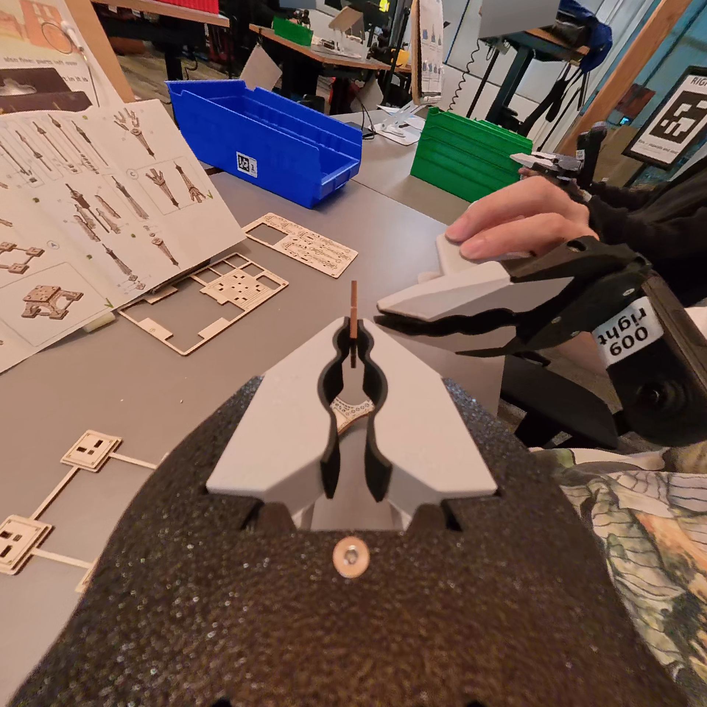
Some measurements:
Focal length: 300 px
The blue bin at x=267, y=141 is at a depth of 49 centimeters.
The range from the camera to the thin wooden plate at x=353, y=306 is 15 centimeters.
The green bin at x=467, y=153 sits 76 centimeters from the camera.
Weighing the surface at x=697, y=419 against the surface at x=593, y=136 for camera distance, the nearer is the surface at x=697, y=419.
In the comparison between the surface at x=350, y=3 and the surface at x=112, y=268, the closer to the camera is the surface at x=112, y=268.
